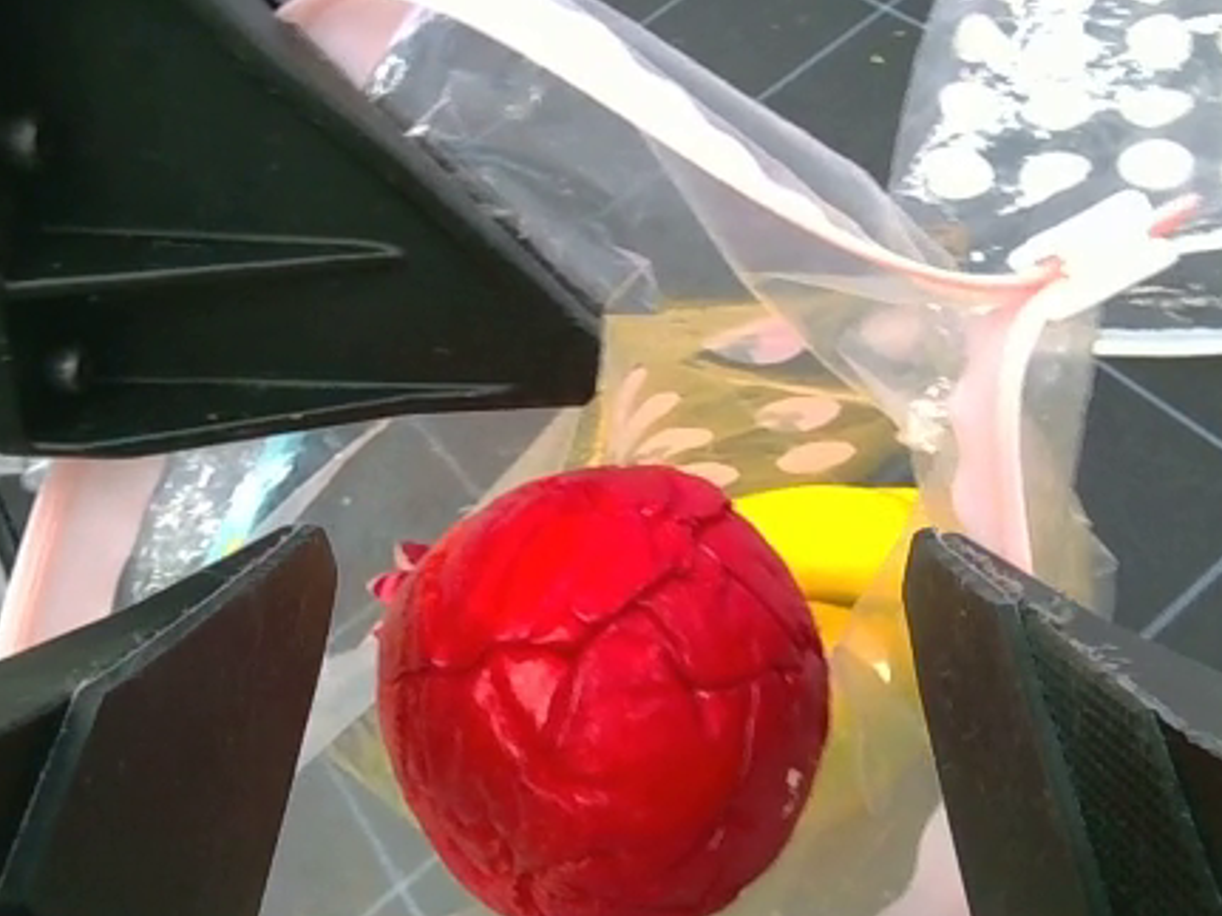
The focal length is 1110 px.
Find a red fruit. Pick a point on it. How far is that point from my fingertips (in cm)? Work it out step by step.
Where the fingertips would meet: at (613, 564), depth ≈ 14.9 cm
Red fruit: at (608, 684), depth ≈ 13.5 cm
Ahead = object depth - fingertip depth = 13.5 - 14.9 = -1.4 cm
Right of the fingertips ≈ 0.0 cm
Down from the fingertips ≈ 1.3 cm
Total distance = √(ahead² + right² + down²) = √((-1.4)² + 0.0² + 1.3²) = 1.9 cm
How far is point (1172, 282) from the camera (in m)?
0.437
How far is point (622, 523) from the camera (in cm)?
14.7
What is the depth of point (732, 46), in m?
0.589
